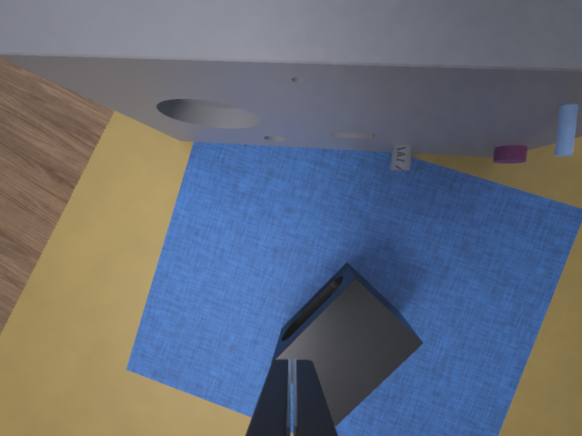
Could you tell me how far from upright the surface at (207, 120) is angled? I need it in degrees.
67°

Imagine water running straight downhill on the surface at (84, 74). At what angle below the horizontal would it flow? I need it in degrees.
90°

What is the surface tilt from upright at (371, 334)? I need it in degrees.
90°

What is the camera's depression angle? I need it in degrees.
84°

